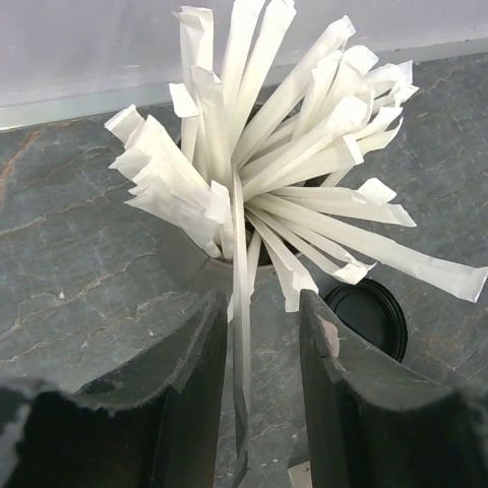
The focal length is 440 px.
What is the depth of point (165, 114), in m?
0.420
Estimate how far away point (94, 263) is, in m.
0.375
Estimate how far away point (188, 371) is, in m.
0.081
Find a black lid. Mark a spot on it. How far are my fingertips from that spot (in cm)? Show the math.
Where the fingertips would meet: at (261, 300), depth: about 14.9 cm
Black lid: at (363, 304), depth: about 42.0 cm
Forward = object depth - fingertip depth = 42.0 - 14.9 = 27.1 cm
Right of the fingertips: about 9.4 cm
Down from the fingertips: about 3.8 cm
Distance = sqrt(forward^2 + right^2 + down^2) = sqrt(27.1^2 + 9.4^2 + 3.8^2) = 28.9 cm
